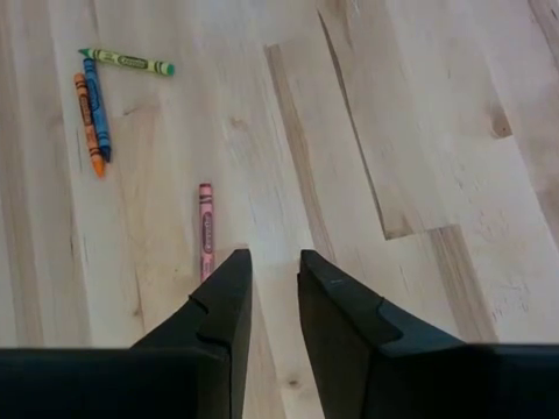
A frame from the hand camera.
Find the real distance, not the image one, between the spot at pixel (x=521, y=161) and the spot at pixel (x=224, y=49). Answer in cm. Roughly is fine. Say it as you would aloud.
Twenty-one centimetres.
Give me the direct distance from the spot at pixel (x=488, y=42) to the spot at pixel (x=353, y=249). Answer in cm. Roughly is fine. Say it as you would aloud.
Fifteen centimetres.
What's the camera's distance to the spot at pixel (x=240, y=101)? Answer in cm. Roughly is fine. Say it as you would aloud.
Twenty-seven centimetres.
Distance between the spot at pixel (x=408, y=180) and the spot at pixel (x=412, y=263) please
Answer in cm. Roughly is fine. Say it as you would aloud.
Five centimetres.
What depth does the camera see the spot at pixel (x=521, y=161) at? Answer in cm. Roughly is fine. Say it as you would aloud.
Twenty-three centimetres.
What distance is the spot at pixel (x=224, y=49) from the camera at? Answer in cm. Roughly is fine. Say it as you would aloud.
Twenty-eight centimetres.
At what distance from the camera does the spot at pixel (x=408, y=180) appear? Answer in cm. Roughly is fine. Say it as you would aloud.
Twenty-five centimetres.
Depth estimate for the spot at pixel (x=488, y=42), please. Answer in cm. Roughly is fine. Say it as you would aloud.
Twenty-five centimetres.
